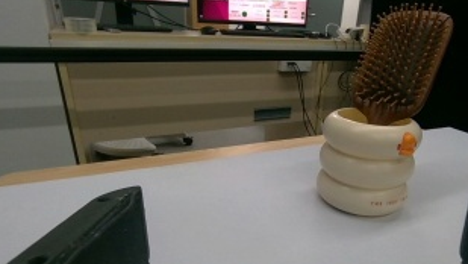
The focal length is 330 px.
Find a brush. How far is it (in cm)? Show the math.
Position in the image: (399, 64)
Edges: (366, 50), (433, 77)
Size in the image = √((433 - 366)² + (77 - 50)²) = 72 px
Actual size ≈ 7.7 cm
Depth = focal length · actual size / size in the image = 330 · 7.7 / 72 = 35.3 cm
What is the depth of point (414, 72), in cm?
33.8
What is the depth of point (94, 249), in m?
0.065
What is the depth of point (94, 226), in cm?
6.8
